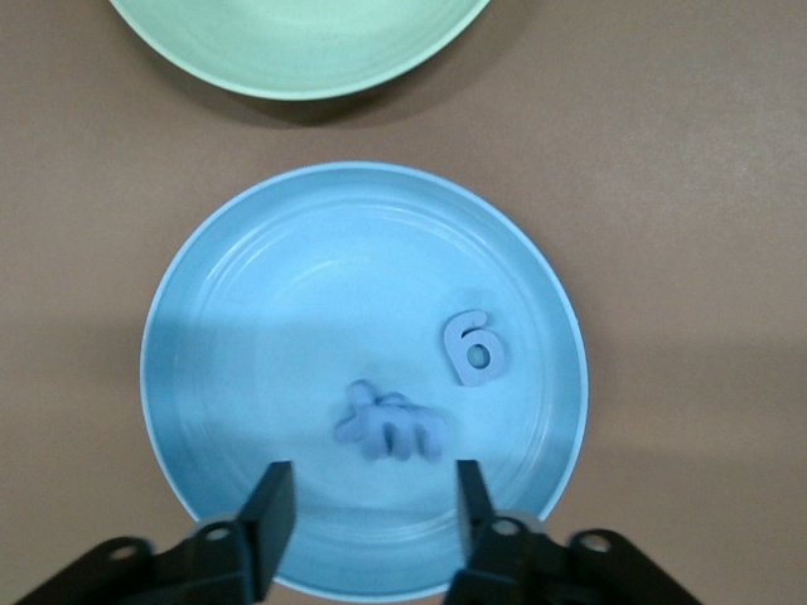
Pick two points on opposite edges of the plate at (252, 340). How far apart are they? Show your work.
True size ~ 19.0 cm
Edges: (183, 503), (540, 253)
Size in the image = sqrt((540 - 183)**2 + (503 - 253)**2) = 436 px
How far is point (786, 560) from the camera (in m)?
0.233
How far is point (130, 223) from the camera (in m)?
0.245
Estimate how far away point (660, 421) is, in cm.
23.2
